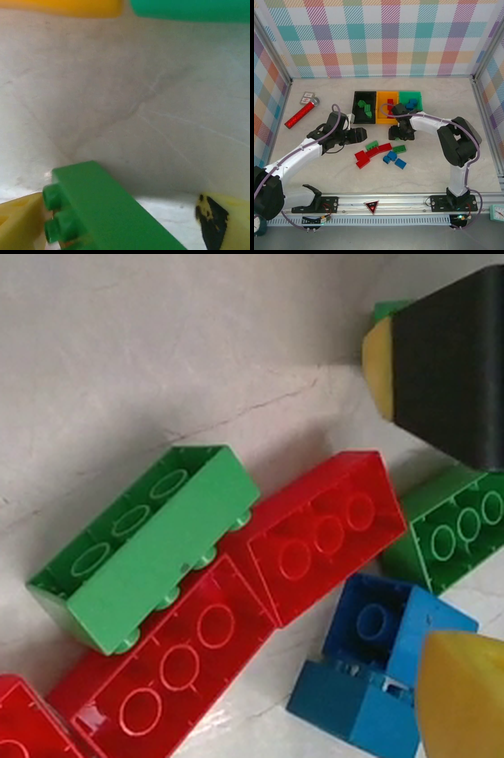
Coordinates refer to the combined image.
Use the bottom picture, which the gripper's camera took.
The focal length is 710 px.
- the long green brick at column 148, row 545 len: 2.6 inches
- the long green brick at column 148, row 545 z distance from camera: 7.3 inches
- distance from camera to the square green brick at column 460, row 527: 10.9 inches
